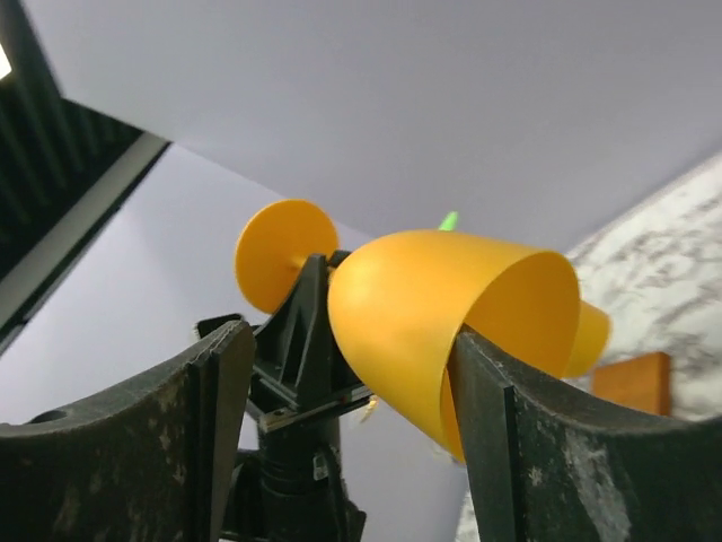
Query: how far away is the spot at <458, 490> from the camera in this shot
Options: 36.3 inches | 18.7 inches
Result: 36.3 inches
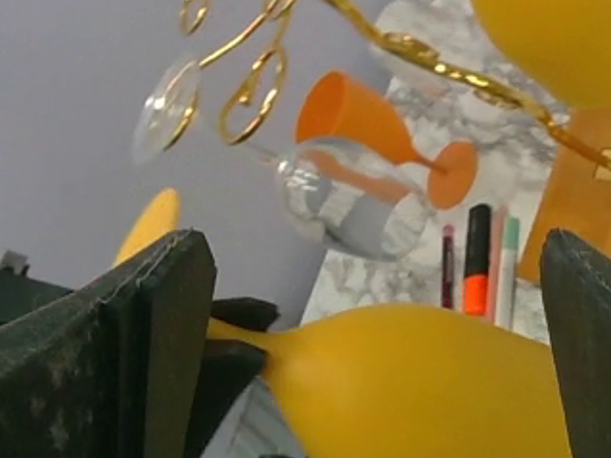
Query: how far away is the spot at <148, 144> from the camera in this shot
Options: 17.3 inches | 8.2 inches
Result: 17.3 inches
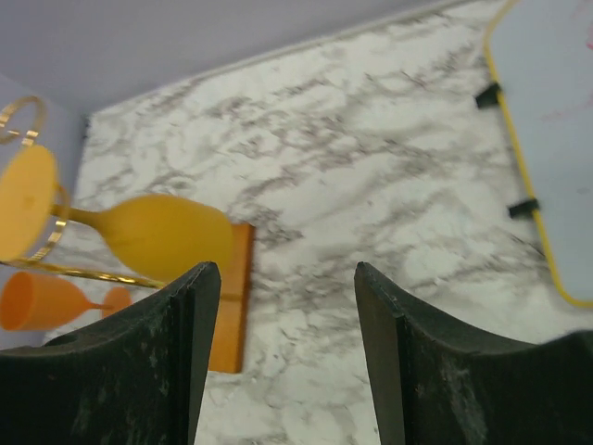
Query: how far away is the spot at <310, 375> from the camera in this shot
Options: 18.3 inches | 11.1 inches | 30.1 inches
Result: 18.3 inches
